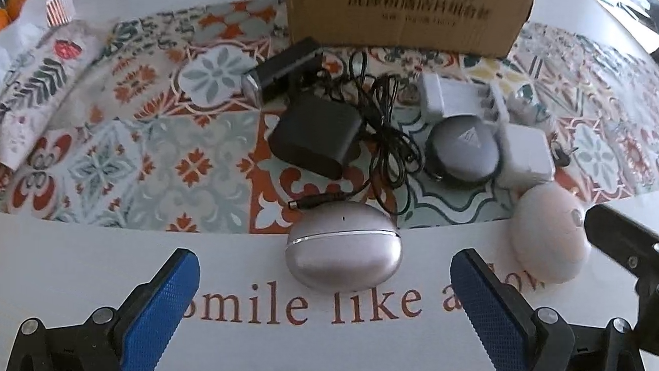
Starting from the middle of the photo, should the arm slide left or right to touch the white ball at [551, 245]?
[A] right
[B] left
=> A
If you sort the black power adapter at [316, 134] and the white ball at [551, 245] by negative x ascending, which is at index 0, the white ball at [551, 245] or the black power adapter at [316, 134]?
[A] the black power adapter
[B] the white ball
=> B
